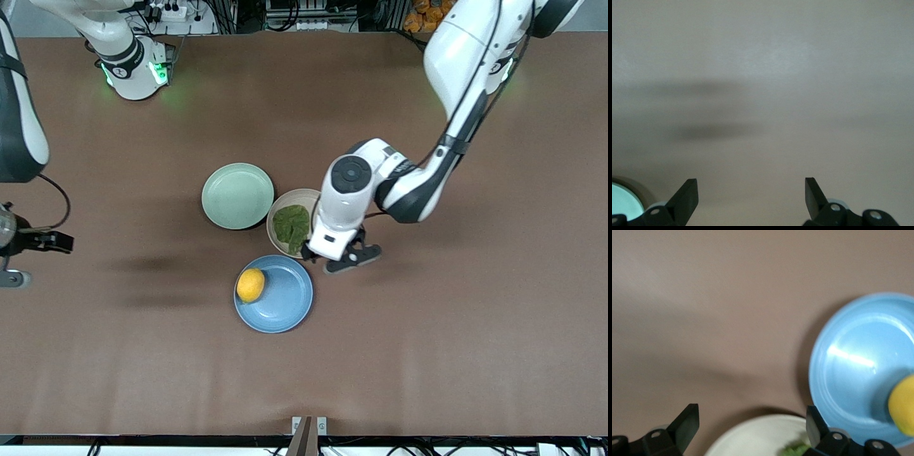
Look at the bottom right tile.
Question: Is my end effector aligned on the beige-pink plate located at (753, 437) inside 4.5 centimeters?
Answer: no

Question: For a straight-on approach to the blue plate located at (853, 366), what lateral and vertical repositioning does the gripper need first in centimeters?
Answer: Translate 12.9 centimeters to the right and 2.6 centimeters up.

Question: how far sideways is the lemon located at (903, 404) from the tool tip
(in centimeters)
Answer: My estimate is 17.4 centimeters to the right.

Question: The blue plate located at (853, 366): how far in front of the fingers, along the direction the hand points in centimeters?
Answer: About 8.2 centimeters.

